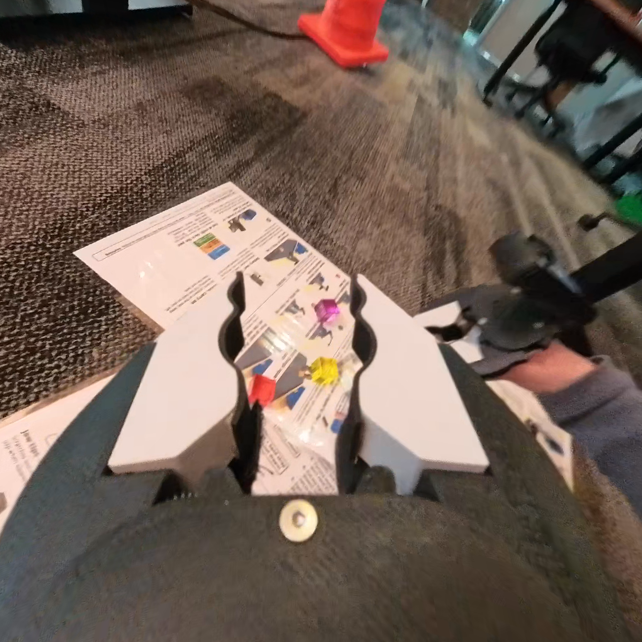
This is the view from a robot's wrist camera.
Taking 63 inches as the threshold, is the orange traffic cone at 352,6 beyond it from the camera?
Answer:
No
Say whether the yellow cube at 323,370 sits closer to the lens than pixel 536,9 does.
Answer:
Yes
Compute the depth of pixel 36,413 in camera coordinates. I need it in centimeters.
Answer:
25.1 centimeters
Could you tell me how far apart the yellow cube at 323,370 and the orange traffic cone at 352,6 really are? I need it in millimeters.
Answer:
1393 millimeters
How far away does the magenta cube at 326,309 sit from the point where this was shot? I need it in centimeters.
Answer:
44.3 centimeters
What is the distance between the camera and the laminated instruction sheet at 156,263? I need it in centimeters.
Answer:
37.6 centimeters
